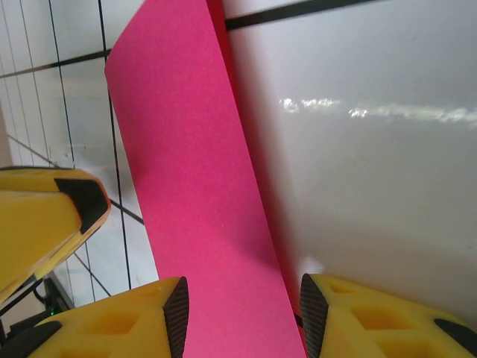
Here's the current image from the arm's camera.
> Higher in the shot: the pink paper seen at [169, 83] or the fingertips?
the pink paper seen at [169, 83]
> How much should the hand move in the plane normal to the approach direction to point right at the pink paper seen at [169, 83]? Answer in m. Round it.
left by 0.03 meters and up by 0.05 meters
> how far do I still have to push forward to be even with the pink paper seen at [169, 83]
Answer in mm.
~65 millimeters
